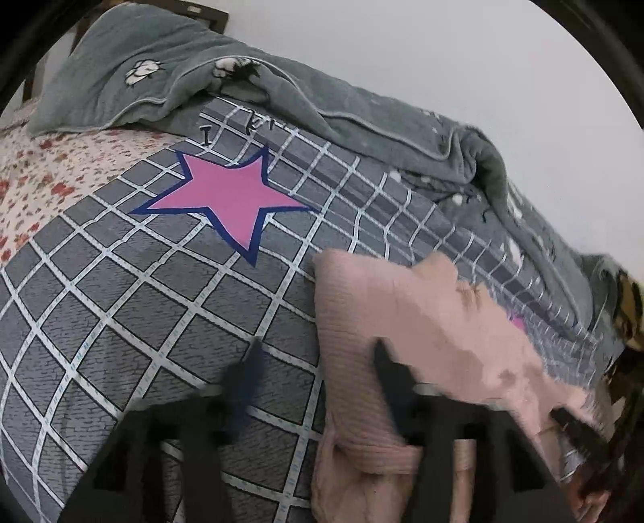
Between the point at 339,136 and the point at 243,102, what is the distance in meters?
0.144

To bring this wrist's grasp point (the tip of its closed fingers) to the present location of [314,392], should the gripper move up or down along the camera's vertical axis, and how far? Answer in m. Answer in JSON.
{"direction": "down", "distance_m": 0.030}

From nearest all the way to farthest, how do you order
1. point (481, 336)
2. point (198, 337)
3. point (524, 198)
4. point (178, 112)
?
point (198, 337)
point (481, 336)
point (178, 112)
point (524, 198)

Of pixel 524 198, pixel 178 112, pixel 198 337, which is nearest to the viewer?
pixel 198 337

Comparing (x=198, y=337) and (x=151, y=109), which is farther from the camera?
(x=151, y=109)

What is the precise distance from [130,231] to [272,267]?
120 millimetres

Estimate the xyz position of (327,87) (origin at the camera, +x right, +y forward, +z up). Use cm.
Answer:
(1.6, 32.0, 32.0)

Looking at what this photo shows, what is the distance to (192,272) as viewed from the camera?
0.151 meters

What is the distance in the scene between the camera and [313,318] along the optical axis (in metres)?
0.172

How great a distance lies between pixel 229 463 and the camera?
0.086 m

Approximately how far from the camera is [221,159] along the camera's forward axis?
0.856ft

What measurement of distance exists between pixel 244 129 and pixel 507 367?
17.21 inches

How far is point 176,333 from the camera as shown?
4.68 inches

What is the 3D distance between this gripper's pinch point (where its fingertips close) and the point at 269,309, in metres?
0.044

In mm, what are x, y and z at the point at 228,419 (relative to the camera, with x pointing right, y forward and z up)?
(-29, 66, -44)

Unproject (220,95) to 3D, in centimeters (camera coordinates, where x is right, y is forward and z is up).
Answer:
(-14.2, 26.6, 27.0)

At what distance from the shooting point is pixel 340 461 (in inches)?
3.92

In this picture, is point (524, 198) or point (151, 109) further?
point (524, 198)

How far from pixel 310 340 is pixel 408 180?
29.8 centimetres

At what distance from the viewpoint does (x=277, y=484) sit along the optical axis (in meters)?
0.087

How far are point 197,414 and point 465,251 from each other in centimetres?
38.9

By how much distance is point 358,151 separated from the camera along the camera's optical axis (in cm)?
31.4

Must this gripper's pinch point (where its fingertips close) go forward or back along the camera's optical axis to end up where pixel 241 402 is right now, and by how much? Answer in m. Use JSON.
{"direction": "back", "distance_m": 0.057}

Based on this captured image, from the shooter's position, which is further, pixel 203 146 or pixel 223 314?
pixel 203 146

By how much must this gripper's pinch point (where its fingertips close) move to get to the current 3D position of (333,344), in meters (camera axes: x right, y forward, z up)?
(0.009, 0.010, -0.002)

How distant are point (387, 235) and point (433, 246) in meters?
0.081

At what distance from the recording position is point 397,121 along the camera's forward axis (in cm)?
33.4
